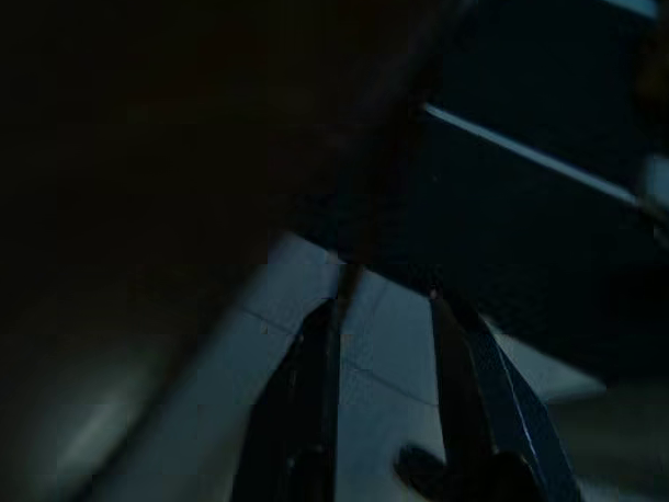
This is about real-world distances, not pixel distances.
> Quick check: how far is the spot at (x=362, y=456) from the spot at (x=370, y=374)?
149 mm
> Work out whether the spot at (x=268, y=79) or the spot at (x=603, y=360) is the more distant one.
The spot at (x=603, y=360)
> How far from the spot at (x=268, y=327) is the spot at (x=603, y=360)?
713 mm
> Which one is less deep in the scene, the spot at (x=384, y=303) or the spot at (x=408, y=440)?
The spot at (x=408, y=440)
